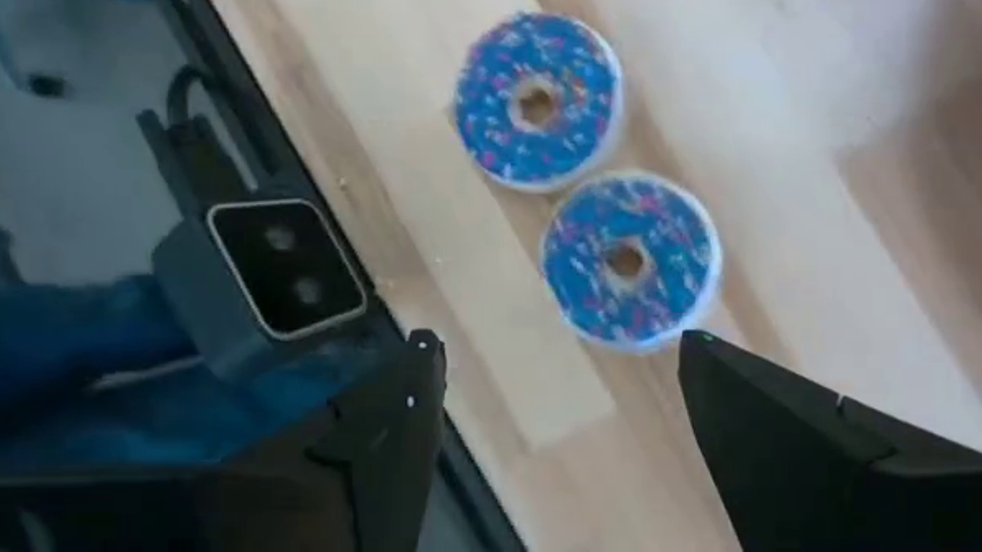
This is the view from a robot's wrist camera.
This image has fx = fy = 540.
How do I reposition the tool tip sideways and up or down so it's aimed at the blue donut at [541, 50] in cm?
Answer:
left by 0.3 and up by 5.8
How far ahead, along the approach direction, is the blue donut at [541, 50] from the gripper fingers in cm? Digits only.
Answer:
6.0
